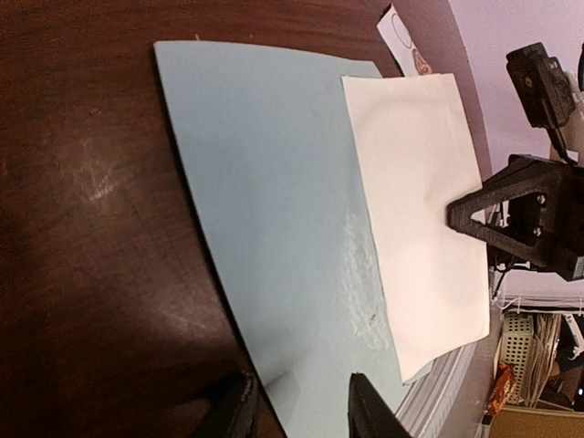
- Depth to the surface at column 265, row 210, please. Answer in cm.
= 10.3
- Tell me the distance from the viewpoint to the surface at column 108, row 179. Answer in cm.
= 6.6
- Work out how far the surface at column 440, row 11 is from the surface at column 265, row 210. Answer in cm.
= 49.0
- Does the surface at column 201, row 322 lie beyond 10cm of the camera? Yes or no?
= no
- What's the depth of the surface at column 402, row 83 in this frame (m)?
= 0.156
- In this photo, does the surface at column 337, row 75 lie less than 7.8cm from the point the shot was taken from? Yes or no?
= no
